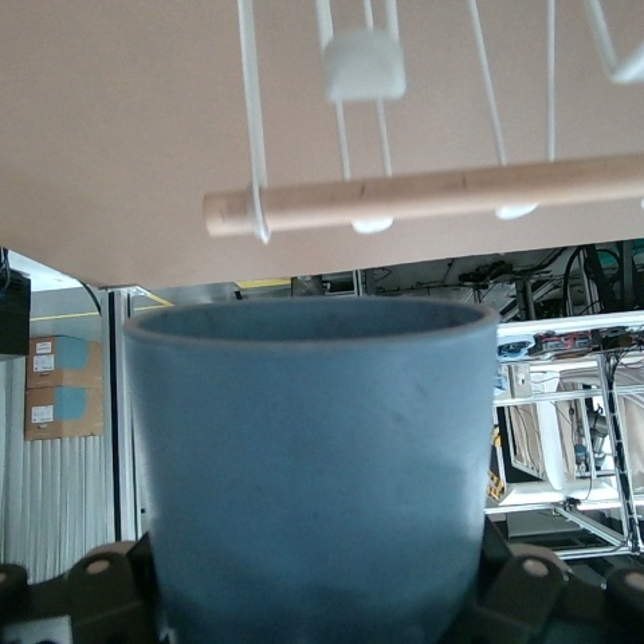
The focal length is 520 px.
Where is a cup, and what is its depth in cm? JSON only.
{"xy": [310, 463], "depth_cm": 8.0}
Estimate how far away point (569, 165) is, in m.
0.17
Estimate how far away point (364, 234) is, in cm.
71.4
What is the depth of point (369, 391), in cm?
7.9
